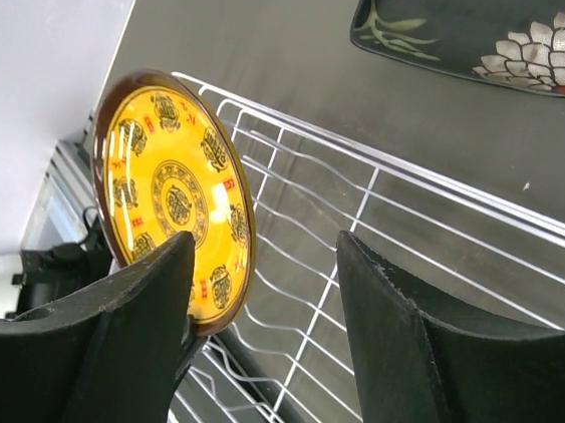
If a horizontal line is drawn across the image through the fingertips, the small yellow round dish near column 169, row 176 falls above it.
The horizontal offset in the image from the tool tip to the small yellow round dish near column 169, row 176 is 6 centimetres left.
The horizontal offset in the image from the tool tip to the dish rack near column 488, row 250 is 17 centimetres right.
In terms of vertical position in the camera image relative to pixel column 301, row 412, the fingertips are further up.
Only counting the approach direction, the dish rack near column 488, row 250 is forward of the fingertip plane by 7 centimetres.
